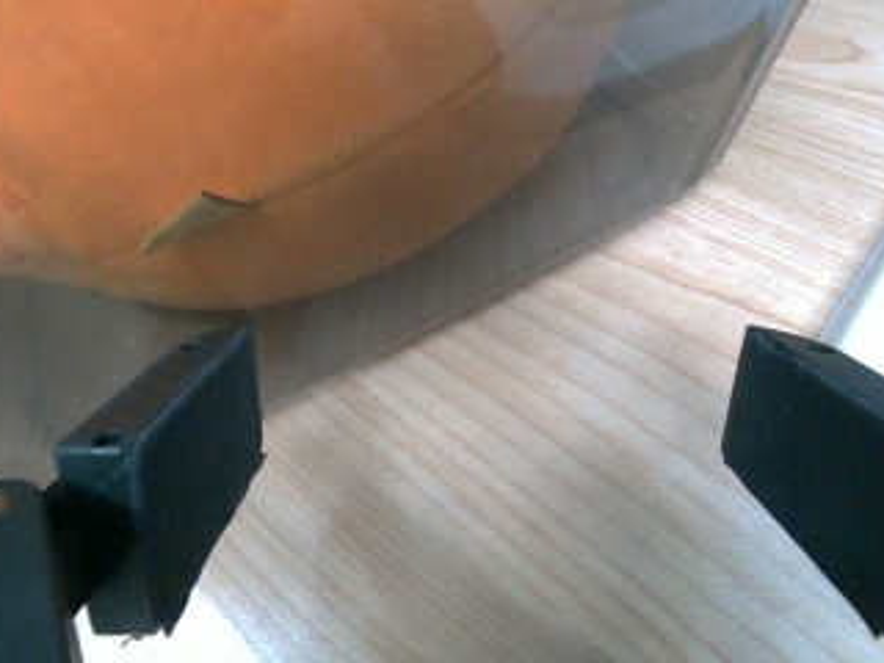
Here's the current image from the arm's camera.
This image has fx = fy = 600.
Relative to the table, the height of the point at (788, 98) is 0.000 m.
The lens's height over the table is 0.119 m.
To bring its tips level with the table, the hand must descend 0.019 m.
